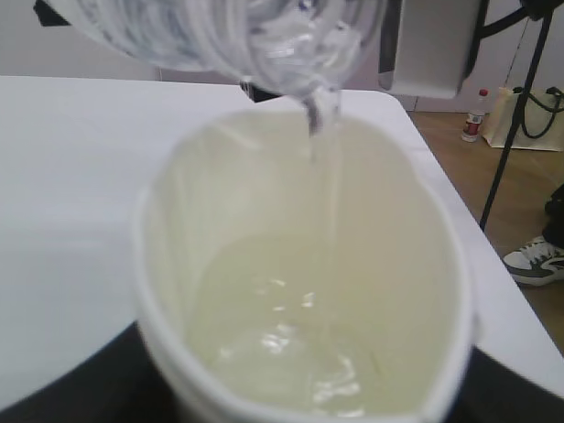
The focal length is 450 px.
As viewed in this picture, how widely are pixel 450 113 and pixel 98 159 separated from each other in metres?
1.951

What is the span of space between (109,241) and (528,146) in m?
1.903

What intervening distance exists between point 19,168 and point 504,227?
4.449ft

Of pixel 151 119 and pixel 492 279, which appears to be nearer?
pixel 492 279

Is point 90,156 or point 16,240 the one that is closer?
point 16,240

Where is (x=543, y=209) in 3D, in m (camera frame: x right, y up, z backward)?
(0.839, 0.008, -1.465)

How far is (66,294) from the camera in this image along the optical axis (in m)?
0.244

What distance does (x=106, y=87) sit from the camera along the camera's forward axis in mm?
471

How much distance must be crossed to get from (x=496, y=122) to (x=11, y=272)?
6.108 feet

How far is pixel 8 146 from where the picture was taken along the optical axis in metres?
0.363

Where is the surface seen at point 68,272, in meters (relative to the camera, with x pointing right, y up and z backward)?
(-0.121, -0.034, -0.257)

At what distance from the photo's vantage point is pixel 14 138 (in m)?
0.373

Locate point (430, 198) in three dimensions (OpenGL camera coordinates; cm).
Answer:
(11.0, 1.0, -33.4)

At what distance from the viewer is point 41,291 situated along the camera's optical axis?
0.244 m

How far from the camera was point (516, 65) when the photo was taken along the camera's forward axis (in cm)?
185.5

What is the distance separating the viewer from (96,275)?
0.840 feet

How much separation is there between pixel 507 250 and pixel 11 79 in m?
1.258

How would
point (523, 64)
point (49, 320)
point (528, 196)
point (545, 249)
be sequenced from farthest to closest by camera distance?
point (523, 64) → point (528, 196) → point (545, 249) → point (49, 320)

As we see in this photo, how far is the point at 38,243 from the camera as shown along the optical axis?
274 mm

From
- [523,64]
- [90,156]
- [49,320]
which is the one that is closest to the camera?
[49,320]

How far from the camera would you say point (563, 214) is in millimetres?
1178

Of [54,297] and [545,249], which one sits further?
[545,249]

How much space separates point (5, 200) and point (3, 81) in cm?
23.3
